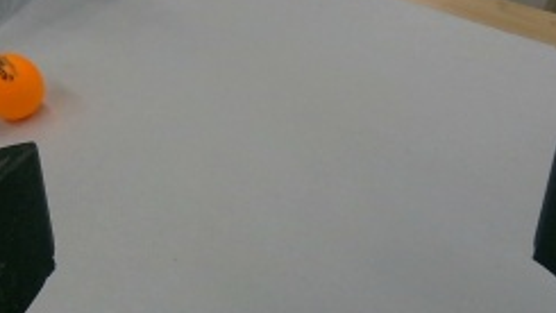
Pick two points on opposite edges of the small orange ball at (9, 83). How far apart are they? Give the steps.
True span ≈ 3.9 cm
Opposite edges: (9, 53), (9, 119)
Span in the image = 119 - 53 = 66 px
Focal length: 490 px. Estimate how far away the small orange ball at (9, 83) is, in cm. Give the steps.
Depth = focal length * true span / span in the image = 490 * 3.9 / 66 = 29.0 cm
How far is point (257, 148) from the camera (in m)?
0.284
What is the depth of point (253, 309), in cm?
21.0
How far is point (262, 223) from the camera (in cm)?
24.4
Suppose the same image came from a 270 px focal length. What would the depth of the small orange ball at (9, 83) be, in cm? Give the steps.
Depth = focal length * true span / span in the image = 270 * 3.9 / 66 = 16.0 cm
